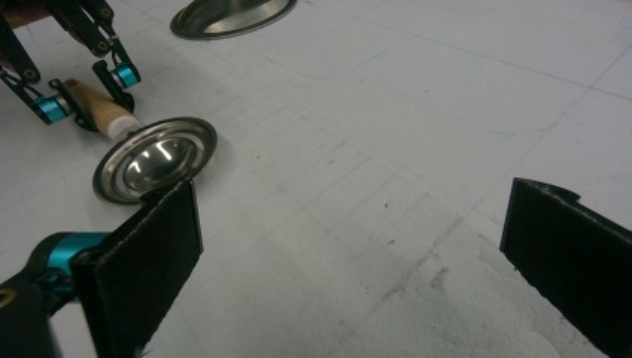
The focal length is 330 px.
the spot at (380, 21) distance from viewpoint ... 29.6 centimeters
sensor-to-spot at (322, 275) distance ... 13.8 centimeters
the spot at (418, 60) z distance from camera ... 24.3 centimeters
